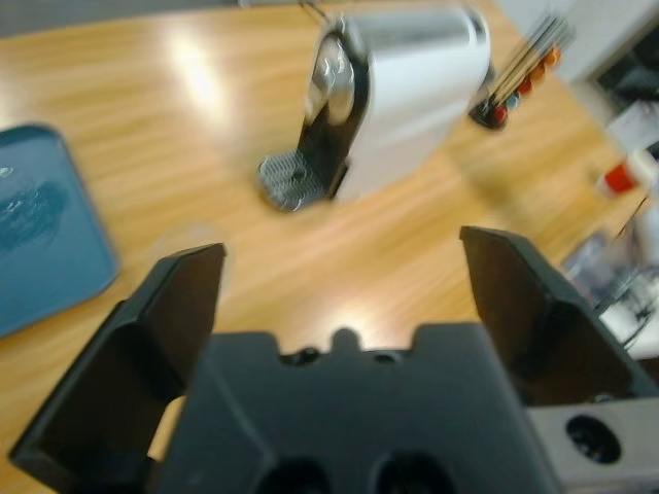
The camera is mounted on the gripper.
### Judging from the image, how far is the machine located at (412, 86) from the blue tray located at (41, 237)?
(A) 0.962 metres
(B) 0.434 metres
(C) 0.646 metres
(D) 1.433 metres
B

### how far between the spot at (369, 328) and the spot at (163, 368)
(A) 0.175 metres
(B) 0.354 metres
B

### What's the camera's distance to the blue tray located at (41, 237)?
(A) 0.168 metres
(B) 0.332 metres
B

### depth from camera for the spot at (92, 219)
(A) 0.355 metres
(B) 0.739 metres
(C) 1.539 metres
A

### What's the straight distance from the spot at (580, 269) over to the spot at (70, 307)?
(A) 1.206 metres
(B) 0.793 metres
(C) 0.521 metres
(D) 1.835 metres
B

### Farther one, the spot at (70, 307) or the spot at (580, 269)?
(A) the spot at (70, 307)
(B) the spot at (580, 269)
B

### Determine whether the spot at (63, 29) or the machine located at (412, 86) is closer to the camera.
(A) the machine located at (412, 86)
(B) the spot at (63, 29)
A

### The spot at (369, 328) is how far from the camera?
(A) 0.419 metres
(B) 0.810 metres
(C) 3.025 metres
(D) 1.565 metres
A

